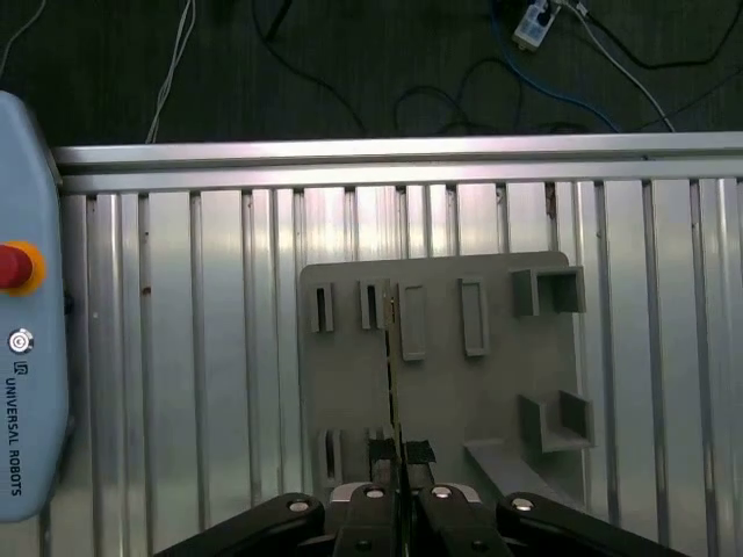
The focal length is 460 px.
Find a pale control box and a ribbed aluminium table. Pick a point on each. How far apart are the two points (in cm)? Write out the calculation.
Pale control box: pixel (29, 384), depth ≈ 30.6 cm
Ribbed aluminium table: pixel (175, 349), depth ≈ 34.9 cm
Difference in the image plane ≈ 8.3 cm
Depth difference = 34.9 - 30.6 = 4.3 cm
Straight-line distance = √(difference in the image plane² + depth difference²) = √(8.3² + 4.3²) = 9.3 cm
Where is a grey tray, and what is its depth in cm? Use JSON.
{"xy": [464, 396], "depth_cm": 34.8}
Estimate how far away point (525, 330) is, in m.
0.352
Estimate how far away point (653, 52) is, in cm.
125.4
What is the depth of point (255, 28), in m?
1.204
